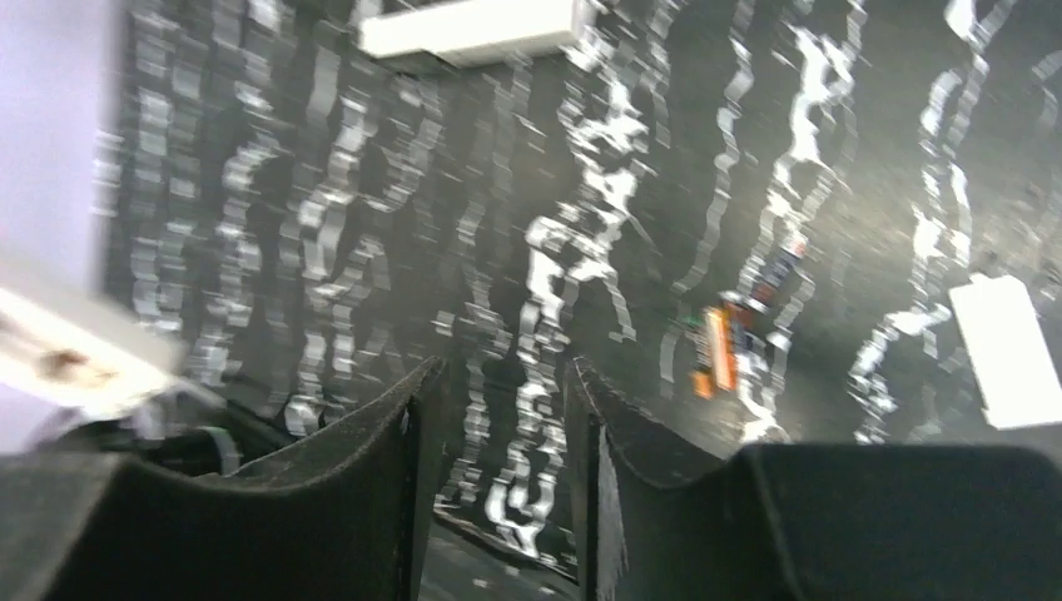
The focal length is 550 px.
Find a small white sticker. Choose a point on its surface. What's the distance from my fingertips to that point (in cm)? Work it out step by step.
Where the fingertips would meet: at (503, 370), depth: about 14.9 cm
Small white sticker: at (1012, 363), depth: about 23.3 cm
Ahead = object depth - fingertip depth = 23.3 - 14.9 = 8.4 cm
Right of the fingertips: about 21.6 cm
Down from the fingertips: about 0.7 cm
Total distance = sqrt(ahead^2 + right^2 + down^2) = sqrt(8.4^2 + 21.6^2 + 0.7^2) = 23.2 cm
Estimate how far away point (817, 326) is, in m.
0.270
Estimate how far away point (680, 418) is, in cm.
30.4
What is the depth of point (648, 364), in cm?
31.2
